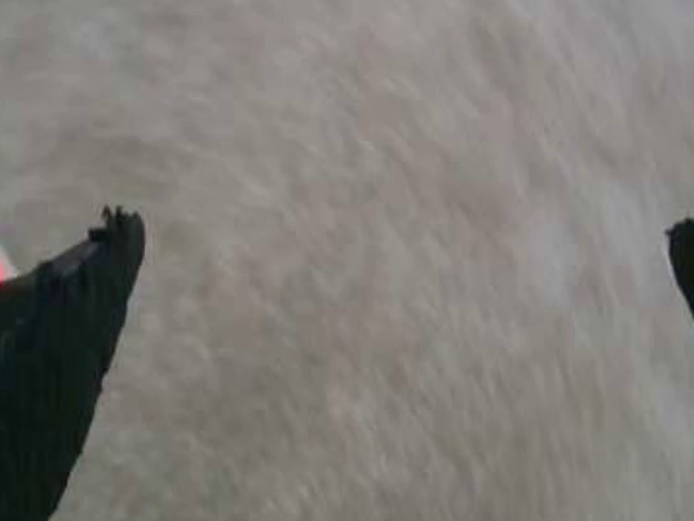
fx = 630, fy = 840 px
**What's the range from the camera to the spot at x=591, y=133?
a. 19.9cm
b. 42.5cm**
b. 42.5cm

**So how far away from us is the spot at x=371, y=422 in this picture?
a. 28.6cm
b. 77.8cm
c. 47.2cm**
a. 28.6cm

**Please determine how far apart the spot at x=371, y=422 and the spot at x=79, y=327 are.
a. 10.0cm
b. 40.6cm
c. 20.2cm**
c. 20.2cm

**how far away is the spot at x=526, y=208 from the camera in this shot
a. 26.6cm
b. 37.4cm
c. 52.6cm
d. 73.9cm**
b. 37.4cm

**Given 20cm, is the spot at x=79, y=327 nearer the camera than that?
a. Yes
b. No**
a. Yes

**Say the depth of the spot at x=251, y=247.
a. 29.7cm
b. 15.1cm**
a. 29.7cm

